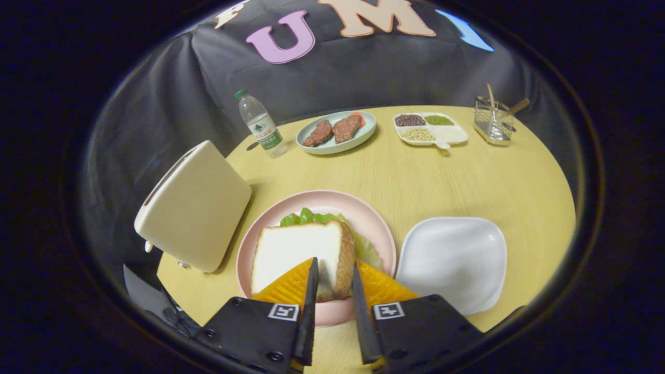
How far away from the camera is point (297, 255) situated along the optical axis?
0.515 ft

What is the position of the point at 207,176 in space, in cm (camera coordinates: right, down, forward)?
(-21.8, -3.4, 22.7)

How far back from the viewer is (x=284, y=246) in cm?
17.1

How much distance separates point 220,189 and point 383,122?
1.438 feet

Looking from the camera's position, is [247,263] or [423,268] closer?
[423,268]

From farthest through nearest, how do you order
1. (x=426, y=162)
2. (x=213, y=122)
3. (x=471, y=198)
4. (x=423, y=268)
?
(x=213, y=122)
(x=426, y=162)
(x=471, y=198)
(x=423, y=268)

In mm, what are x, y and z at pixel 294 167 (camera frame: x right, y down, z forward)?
(-98, -71, 386)

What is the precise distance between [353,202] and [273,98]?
73.0 centimetres

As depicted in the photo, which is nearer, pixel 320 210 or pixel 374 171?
pixel 320 210

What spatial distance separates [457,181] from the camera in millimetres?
226

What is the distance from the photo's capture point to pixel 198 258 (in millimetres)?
192

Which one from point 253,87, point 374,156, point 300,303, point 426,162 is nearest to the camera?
point 300,303

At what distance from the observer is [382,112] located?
18.97 inches

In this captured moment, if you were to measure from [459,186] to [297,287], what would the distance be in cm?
26.6

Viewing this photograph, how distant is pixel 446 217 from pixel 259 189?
0.37 m

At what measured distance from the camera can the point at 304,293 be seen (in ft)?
0.28

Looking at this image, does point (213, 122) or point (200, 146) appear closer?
point (200, 146)

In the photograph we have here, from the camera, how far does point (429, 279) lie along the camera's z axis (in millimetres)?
143

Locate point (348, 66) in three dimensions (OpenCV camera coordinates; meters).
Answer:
(0.046, -0.557, 0.473)

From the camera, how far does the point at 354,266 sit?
0.13 meters

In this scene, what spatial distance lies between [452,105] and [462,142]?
0.40 m

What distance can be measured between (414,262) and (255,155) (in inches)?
22.30

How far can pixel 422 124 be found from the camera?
1.102 feet
